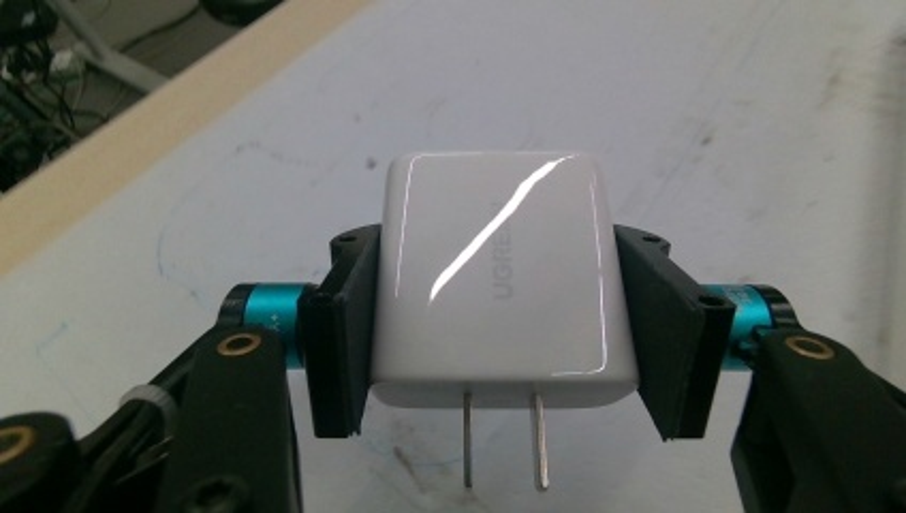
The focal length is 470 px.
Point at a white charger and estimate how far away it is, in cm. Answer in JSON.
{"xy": [501, 319], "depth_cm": 8.9}
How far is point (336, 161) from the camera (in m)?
0.217
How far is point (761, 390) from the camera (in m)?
0.068
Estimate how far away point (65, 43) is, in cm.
141.4
